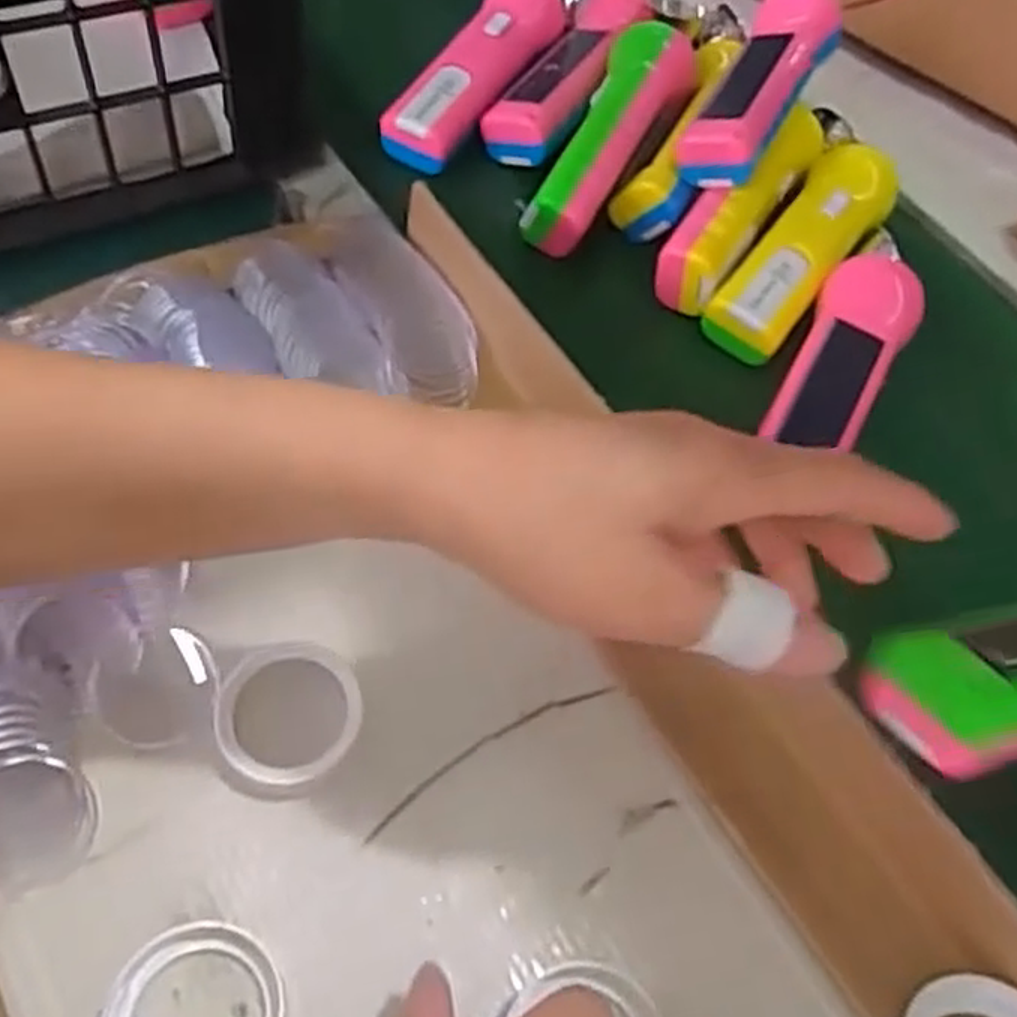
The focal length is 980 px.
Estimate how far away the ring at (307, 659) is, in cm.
36.4
